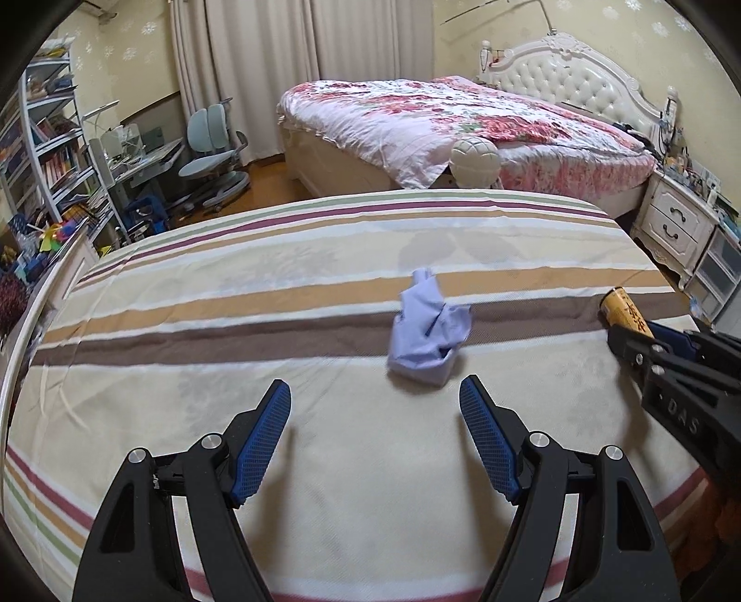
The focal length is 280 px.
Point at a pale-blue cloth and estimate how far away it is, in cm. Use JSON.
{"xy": [430, 329], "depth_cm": 13.6}
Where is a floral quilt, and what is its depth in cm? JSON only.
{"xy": [402, 126], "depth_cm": 51.0}
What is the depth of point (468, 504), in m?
0.092
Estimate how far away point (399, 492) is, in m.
0.099
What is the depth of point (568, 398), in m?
0.117
